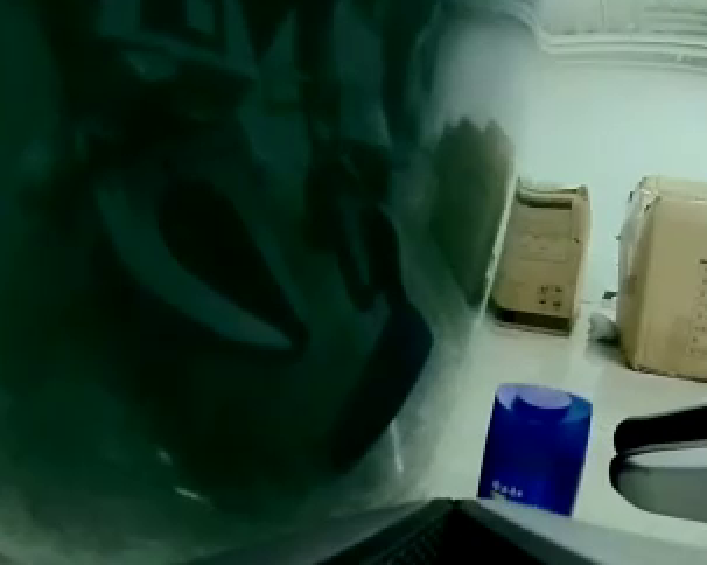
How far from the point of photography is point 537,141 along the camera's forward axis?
3.037 metres

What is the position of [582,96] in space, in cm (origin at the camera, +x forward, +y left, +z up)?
(278.6, -208.3, 189.0)

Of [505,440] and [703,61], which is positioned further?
[703,61]

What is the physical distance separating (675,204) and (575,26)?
11.505 ft

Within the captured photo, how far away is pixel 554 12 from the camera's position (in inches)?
104.30

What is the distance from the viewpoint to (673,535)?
0.194 meters

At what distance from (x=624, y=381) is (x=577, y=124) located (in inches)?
125.80

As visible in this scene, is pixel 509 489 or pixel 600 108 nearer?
pixel 509 489

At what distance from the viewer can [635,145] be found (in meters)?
2.515

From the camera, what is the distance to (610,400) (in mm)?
526

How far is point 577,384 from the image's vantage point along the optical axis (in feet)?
2.018

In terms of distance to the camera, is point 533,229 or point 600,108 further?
point 600,108

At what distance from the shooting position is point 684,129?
2.233 meters

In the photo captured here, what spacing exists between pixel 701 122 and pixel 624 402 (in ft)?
11.537

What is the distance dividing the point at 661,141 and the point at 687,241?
9.611ft

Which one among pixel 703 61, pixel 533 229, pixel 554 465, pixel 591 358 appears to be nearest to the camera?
pixel 554 465

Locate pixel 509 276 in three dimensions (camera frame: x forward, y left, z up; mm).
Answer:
(1198, -562, 30)

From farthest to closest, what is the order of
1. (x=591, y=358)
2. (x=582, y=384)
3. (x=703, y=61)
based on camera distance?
(x=703, y=61), (x=591, y=358), (x=582, y=384)

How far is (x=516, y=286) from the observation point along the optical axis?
1.183 meters

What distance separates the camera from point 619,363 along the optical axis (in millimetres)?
750

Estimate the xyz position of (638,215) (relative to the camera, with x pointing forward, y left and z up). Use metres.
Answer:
(0.857, -0.852, 0.235)

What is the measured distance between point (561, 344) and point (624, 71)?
3.359 meters

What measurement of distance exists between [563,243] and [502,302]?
310mm
